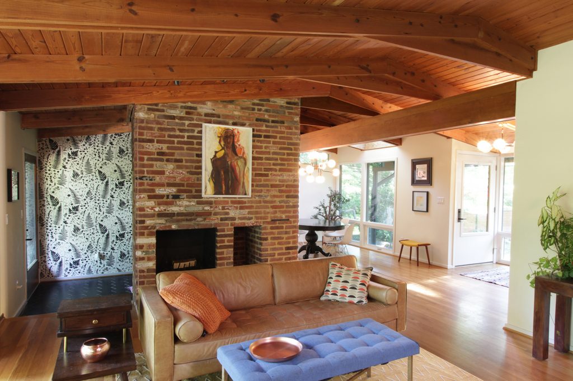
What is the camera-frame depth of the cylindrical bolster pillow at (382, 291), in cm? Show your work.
Edge pixels: (367, 289), (397, 298)
Real size across the view ≈ 29.4 cm
Apparent size = sqrt((397 - 367)^2 + (298 - 289)^2) = 31 px
Focal length ≈ 380 px
Depth = focal length * real size / apparent size = 380 * 29.4 / 31 = 360.4 cm
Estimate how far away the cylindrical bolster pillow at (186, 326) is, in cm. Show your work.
Edge pixels: (182, 311), (182, 342)
Real size across the view ≈ 22.6 cm
Apparent size = 342 - 311 = 31 px
Depth = focal length * real size / apparent size = 380 * 22.6 / 31 = 277.0 cm
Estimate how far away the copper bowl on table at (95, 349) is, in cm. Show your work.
Edge pixels: (80, 349), (109, 349)
Real size across the view ≈ 19.0 cm
Apparent size = 109 - 80 = 29 px
Depth = focal length * real size / apparent size = 380 * 19.0 / 29 = 249.0 cm
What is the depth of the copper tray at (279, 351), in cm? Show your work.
Edge pixels: (249, 350), (302, 348)
Real size across the view ≈ 34.6 cm
Apparent size = sqrt((302 - 249)^2 + (350 - 348)^2) = 53 px
Depth = focal length * real size / apparent size = 380 * 34.6 / 53 = 248.1 cm
